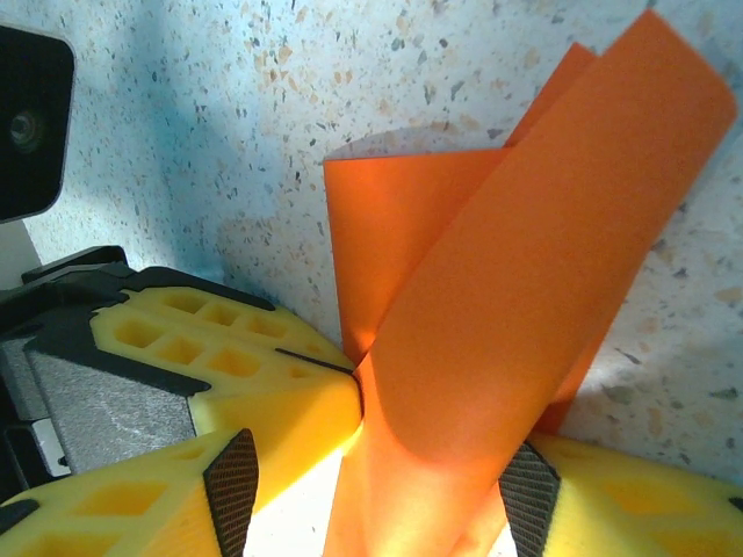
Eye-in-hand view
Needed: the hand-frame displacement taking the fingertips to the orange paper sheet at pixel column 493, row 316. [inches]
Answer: Right by 0.7 inches, up by 1.4 inches and back by 0.2 inches
